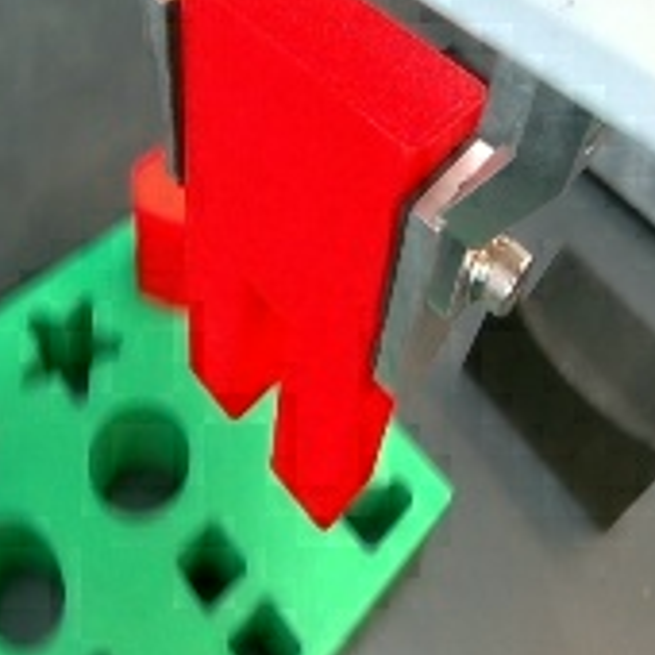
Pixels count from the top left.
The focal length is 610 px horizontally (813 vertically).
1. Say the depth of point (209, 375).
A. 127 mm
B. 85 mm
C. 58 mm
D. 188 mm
D.
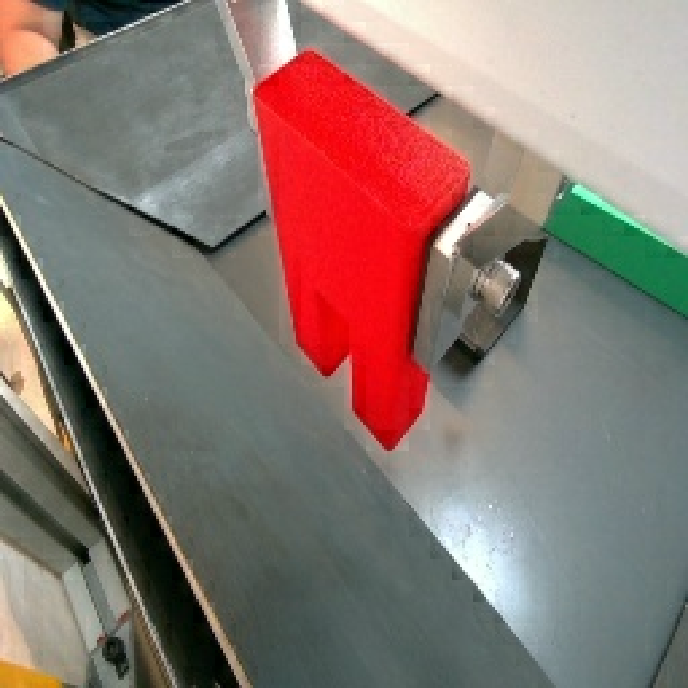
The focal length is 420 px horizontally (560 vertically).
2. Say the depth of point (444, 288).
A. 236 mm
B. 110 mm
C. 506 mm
B.
